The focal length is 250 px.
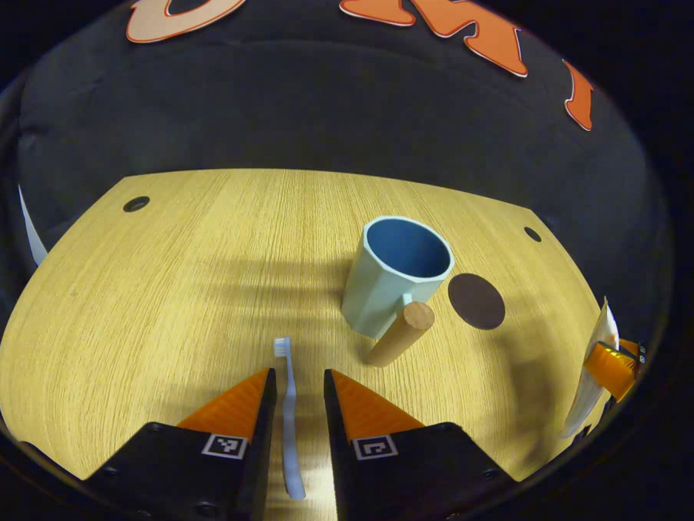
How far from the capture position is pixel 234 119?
0.345m

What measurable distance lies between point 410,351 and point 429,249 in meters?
0.114

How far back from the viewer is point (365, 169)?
481 mm

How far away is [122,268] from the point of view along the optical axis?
8.64 inches

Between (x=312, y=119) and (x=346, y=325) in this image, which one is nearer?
(x=346, y=325)

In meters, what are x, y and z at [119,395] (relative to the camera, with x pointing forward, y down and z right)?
(0.117, 0.145, -0.200)

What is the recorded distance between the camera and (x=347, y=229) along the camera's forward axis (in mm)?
349

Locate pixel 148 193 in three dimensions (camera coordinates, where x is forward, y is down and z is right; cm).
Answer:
(34.4, -15.4, -37.3)

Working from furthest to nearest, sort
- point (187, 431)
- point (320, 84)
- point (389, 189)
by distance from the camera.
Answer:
point (389, 189), point (320, 84), point (187, 431)

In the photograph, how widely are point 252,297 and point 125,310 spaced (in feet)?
0.503

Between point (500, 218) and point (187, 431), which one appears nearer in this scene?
point (187, 431)

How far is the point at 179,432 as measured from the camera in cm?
5.3

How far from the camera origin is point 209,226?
0.304 meters

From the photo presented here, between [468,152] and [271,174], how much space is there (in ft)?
1.395

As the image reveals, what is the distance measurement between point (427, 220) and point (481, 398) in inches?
12.66

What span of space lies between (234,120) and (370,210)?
310mm

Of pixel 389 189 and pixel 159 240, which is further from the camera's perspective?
pixel 389 189

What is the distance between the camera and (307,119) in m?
0.372

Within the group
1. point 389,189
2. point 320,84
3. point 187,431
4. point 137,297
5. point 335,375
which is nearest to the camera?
point 187,431

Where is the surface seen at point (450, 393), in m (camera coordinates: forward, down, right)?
(0.198, 0.146, 0.111)

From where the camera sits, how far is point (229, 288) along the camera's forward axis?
0.783 ft

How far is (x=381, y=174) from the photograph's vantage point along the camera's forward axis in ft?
1.623

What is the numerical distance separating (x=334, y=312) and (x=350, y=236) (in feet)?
0.441
